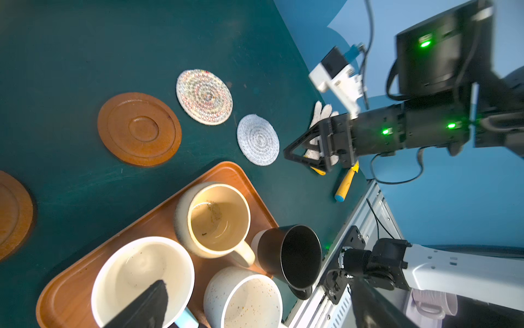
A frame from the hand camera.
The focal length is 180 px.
Q1. Going 0.03 metres along the direction the fingers point: short of the tray at 64,299 still?
A1. yes

Q2. How should I move — left/right, up/down — so the gripper aims at the brown wooden coaster at 139,124 (metres)?
A2. Adjust 0.178 metres left and 0.031 metres up.

Q3. Report the horizontal and vertical correction that brings the gripper in line with the tray at 64,299. [metres]
A3. Correction is 0.222 metres left and 0.122 metres down.

Q4. How far in front of the tool tip does the brown wooden coaster at 139,124 sit along the tool axis, ignoring sideways offset (metres)?
A4. 0.225 metres forward.

